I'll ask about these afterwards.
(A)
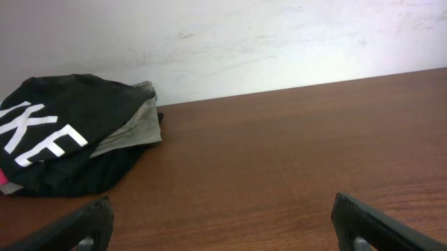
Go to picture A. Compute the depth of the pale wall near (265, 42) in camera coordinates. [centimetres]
56.7 cm

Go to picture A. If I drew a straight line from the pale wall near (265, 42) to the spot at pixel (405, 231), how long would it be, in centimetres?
56.1 cm

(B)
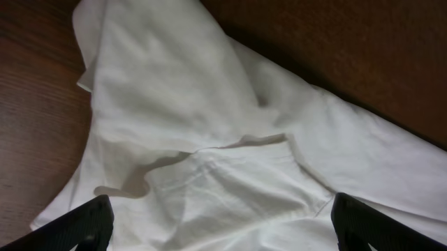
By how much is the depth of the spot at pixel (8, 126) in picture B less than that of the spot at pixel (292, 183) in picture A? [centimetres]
18.2 cm

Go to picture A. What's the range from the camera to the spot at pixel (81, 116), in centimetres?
37.7 cm

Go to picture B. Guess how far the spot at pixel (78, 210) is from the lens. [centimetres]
7.7 cm

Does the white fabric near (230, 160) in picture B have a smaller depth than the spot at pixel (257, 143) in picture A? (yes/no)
Yes

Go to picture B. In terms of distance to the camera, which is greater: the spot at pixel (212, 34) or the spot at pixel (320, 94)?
The spot at pixel (320, 94)

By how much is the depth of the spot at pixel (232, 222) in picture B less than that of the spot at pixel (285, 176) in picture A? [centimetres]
13.0 cm

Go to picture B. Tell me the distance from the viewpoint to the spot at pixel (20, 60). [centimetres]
13.5 cm

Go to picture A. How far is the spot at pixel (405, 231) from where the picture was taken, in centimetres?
6.2 cm

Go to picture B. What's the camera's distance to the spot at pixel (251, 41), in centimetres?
16.0 cm

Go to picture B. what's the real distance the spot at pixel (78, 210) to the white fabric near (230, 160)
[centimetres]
12.8 cm

